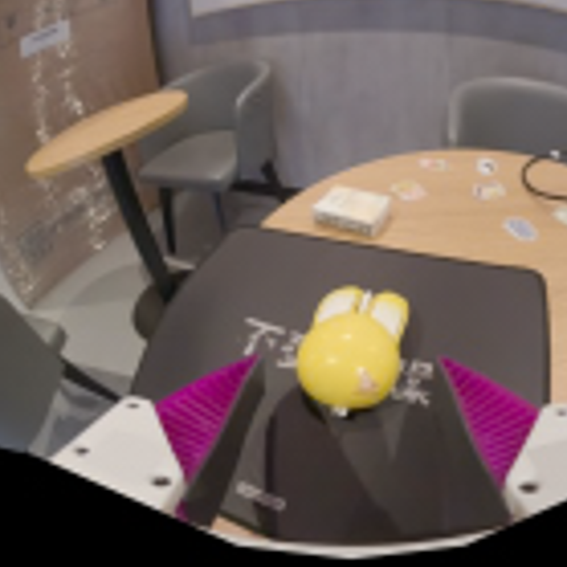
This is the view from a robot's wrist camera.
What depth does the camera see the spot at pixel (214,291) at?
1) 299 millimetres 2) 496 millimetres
1
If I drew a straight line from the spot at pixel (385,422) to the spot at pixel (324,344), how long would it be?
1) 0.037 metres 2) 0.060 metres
2
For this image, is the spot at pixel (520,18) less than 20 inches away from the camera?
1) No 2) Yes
1
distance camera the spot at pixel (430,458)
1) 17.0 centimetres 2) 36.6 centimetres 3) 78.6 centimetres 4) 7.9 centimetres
1
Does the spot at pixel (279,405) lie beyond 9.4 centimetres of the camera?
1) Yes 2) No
1
